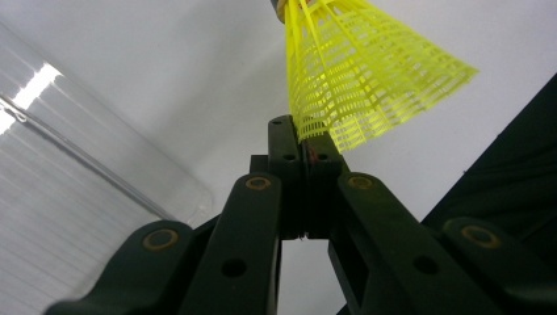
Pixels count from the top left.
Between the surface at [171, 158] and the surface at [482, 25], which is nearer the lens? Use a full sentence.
Of the surface at [482, 25] and the surface at [171, 158], the lower depth value goes to the surface at [171, 158].
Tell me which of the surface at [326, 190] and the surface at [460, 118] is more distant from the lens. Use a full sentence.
Of the two, the surface at [326, 190] and the surface at [460, 118], the farther is the surface at [460, 118].
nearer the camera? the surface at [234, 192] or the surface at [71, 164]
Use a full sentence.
Of the surface at [71, 164] and the surface at [234, 192], the one nearer the lens is the surface at [234, 192].
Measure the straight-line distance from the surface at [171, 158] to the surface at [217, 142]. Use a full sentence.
The actual distance between the surface at [171, 158] and the surface at [217, 142] is close to 2.7 cm.
